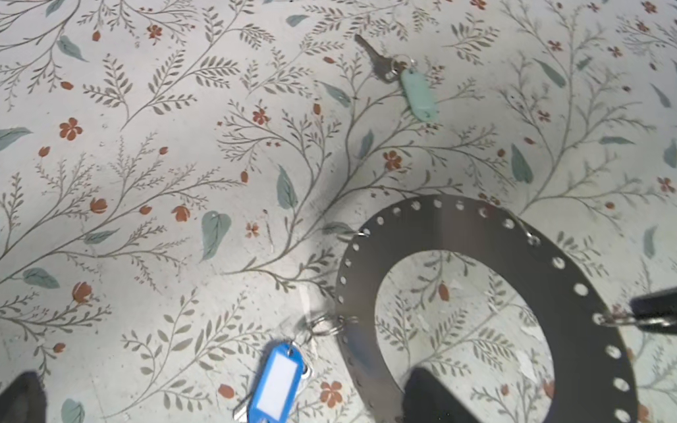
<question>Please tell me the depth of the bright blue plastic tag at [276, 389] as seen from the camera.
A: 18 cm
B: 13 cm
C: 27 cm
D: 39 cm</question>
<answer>C</answer>
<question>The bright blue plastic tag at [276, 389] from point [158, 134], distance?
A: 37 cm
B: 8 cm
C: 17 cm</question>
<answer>C</answer>
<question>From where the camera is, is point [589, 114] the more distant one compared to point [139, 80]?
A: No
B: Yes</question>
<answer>B</answer>
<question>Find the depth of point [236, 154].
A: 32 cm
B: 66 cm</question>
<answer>A</answer>
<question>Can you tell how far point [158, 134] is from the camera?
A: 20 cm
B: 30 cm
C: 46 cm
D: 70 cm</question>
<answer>B</answer>
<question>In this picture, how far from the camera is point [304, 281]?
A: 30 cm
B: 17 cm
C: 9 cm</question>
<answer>A</answer>
